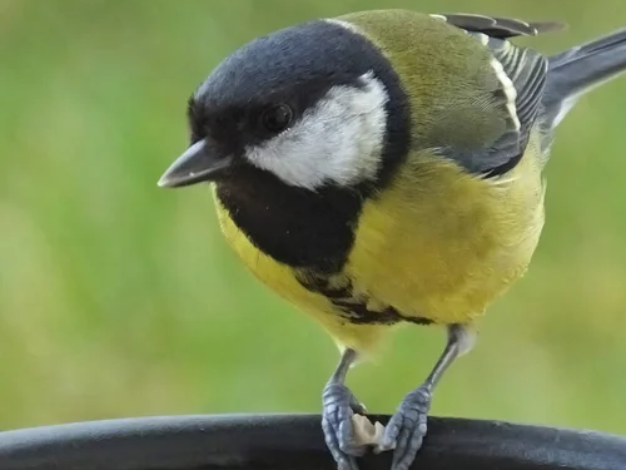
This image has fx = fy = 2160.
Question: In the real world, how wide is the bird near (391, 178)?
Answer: I'd say 52mm.

